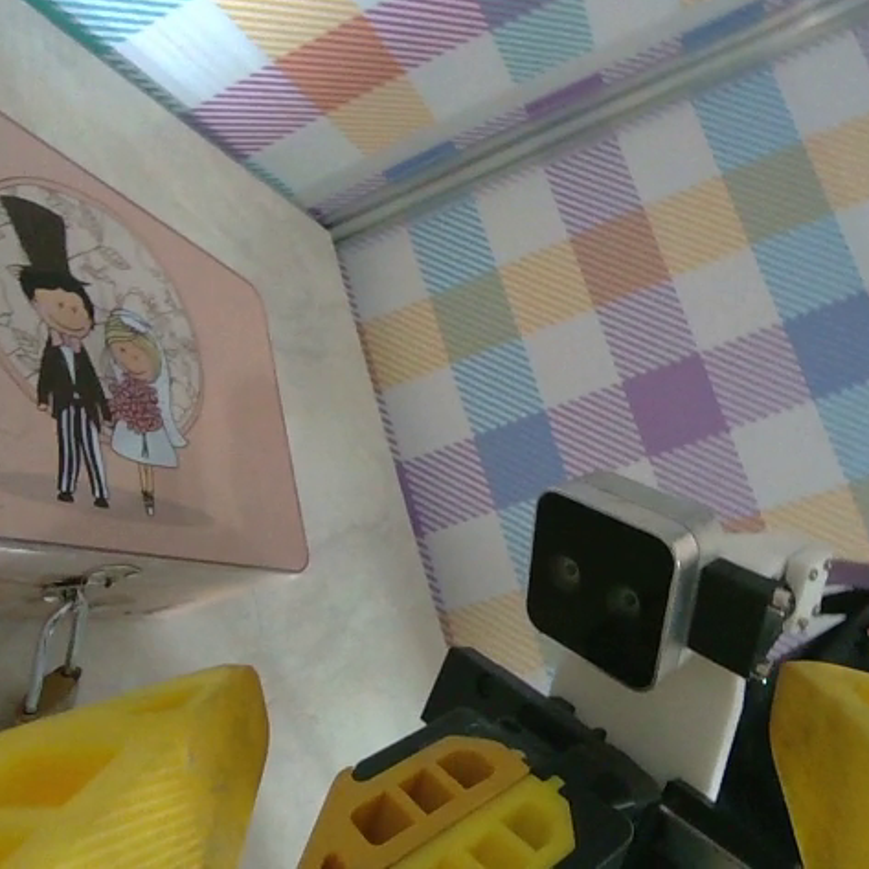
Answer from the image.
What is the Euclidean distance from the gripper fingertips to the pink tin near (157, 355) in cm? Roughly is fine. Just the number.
28
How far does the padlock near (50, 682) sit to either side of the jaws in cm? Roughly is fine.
left: 18
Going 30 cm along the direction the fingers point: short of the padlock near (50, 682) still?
no
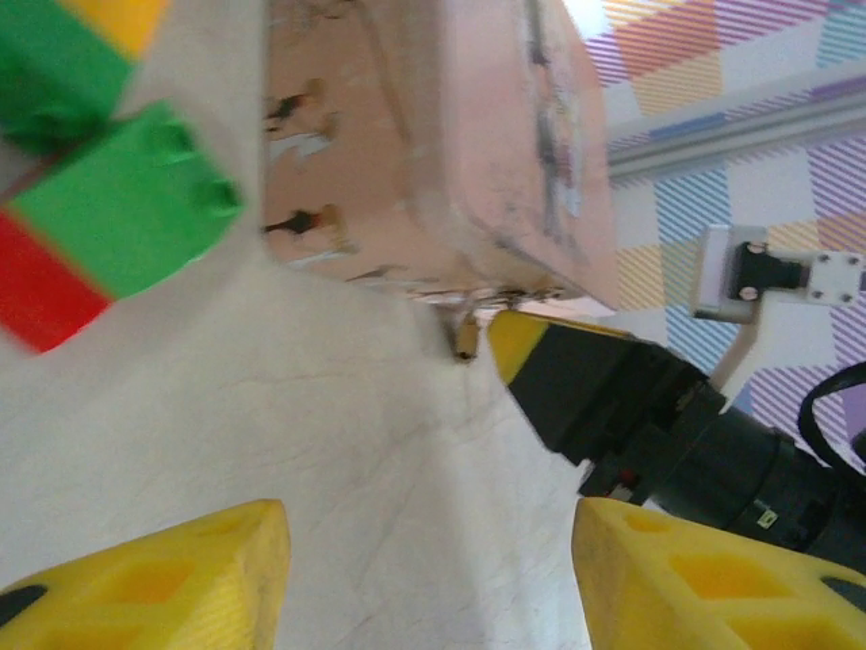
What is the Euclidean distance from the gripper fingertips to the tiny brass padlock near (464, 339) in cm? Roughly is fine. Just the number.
23
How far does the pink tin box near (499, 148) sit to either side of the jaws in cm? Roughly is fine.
right: 3
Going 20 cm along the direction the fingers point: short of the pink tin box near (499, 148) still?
no
